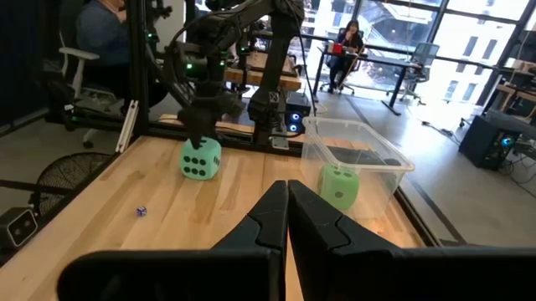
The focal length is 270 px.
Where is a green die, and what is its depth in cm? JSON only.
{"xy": [337, 180], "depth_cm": 54.6}
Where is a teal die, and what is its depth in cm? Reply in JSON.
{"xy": [199, 160], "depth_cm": 62.6}
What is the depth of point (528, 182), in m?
2.660
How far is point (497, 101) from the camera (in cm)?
325.4
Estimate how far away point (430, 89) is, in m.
4.654
